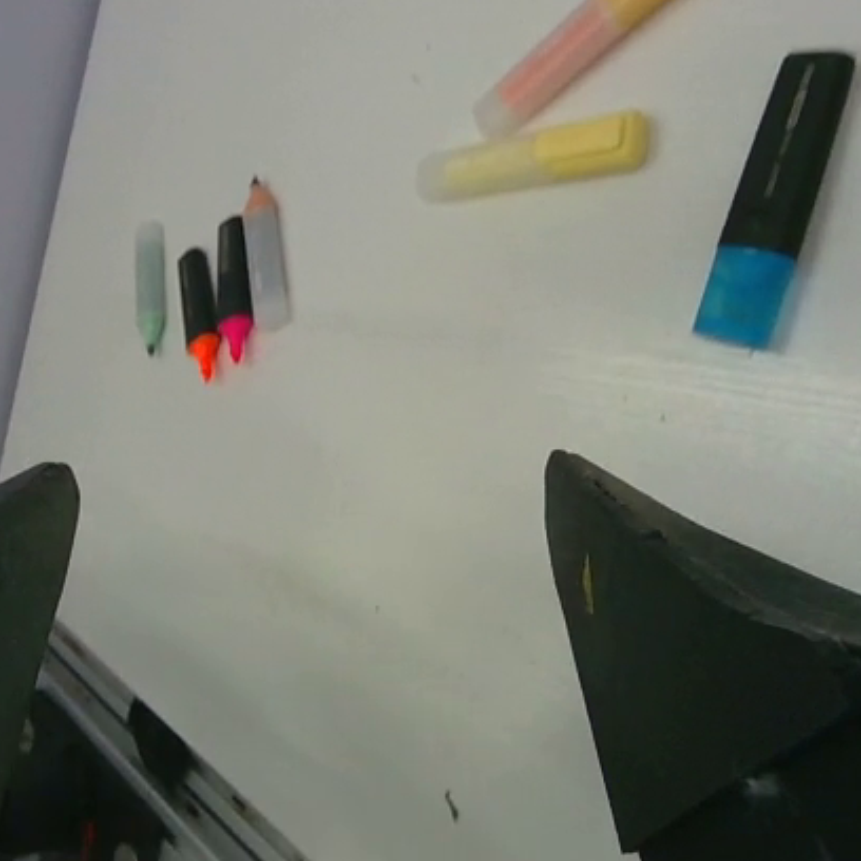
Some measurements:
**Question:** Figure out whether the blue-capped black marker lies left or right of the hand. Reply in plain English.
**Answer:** My answer: right.

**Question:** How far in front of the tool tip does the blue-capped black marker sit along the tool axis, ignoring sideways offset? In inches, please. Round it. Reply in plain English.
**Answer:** That'd be 6 inches.

